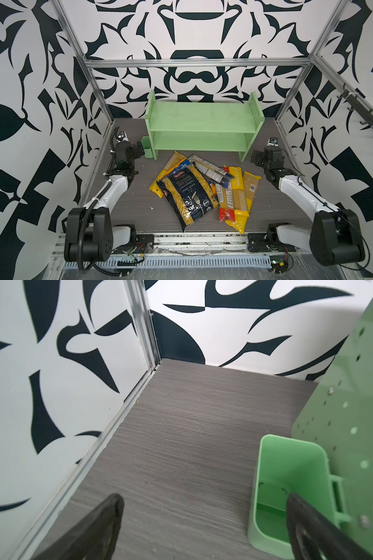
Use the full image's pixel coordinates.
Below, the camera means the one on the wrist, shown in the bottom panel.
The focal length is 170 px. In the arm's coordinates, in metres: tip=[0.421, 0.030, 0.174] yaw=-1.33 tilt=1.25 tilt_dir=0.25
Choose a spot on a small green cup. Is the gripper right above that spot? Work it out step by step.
Small green cup: pixel (292, 462)
Where the gripper would land: (201, 549)
Gap right in the picture ~ 0.107 m
Gap up in the picture ~ 0.066 m
Picture right, in the arm's axes = (cos(yaw), sin(yaw)) = (cos(-1.33), sin(-1.33)) = (0.238, -0.971)
Picture up, in the arm's axes = (-sin(yaw), cos(yaw)) = (0.971, 0.238)
Move = gap right * picture right + gap up * picture up = 0.107 * (0.238, -0.971) + 0.066 * (0.971, 0.238) = (0.090, -0.088) m
New position = tip + move = (0.421, 0.030) + (0.090, -0.088) = (0.511, -0.058) m
Distance to move = sqrt(0.090**2 + (-0.088)**2) = 0.126 m
Lined up (within 0.02 m)? 0.126 >= 0.02, so no
